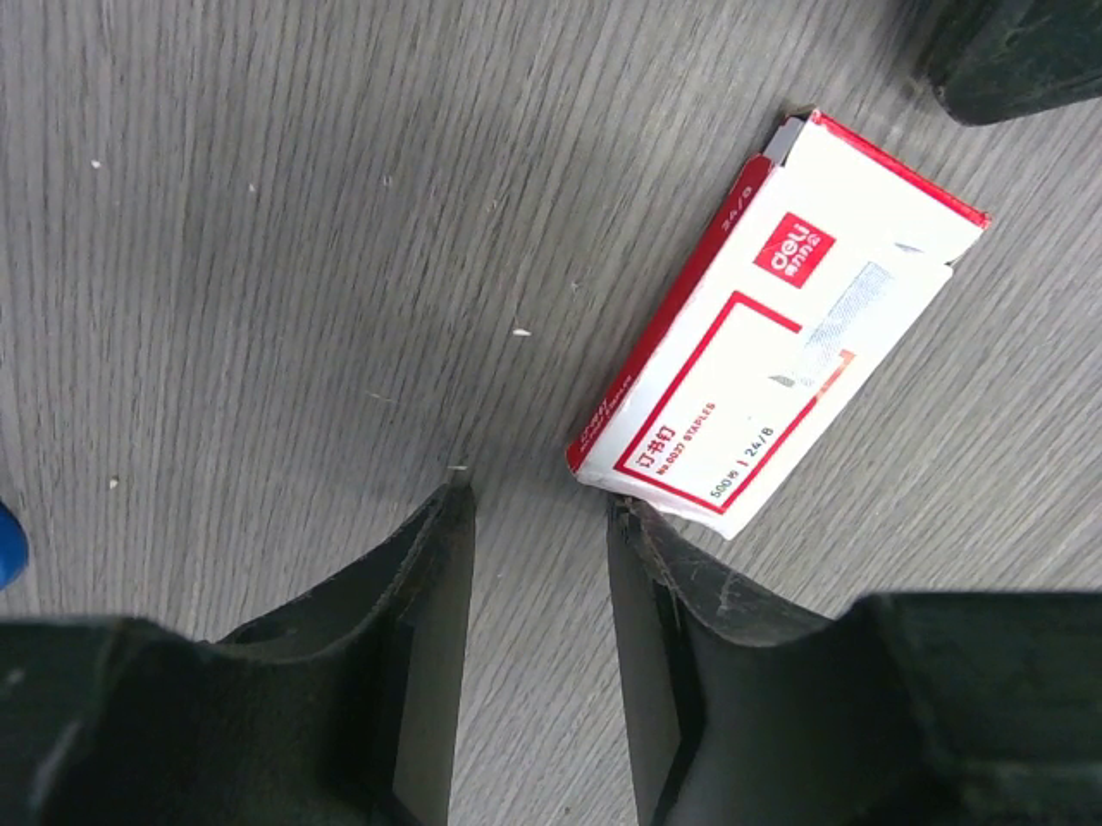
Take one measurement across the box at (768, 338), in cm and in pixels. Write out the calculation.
Actual span ≈ 4.0 cm
Opposite edges: (676, 281), (854, 392)
Span in pixels = sqrt((854 - 676)^2 + (392 - 281)^2) = 210 px
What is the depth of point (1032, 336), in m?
0.134
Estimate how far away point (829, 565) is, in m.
0.164
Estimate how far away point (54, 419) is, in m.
0.139
